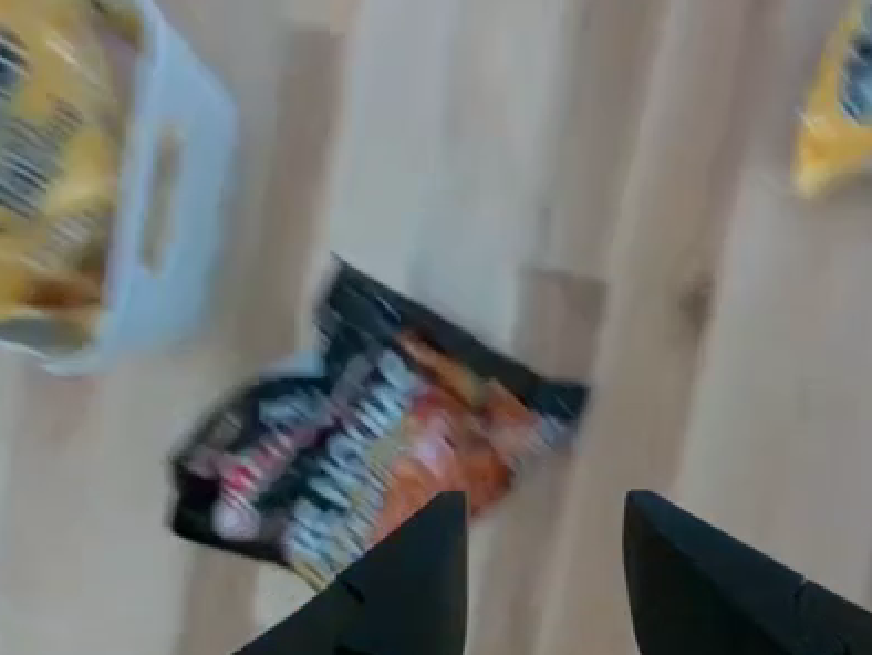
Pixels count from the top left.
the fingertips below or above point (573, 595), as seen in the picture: above
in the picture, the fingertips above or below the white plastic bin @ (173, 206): below
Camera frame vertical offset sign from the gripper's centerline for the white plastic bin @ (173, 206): up
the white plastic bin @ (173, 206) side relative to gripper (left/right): left
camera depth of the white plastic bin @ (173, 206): 26.9 centimeters
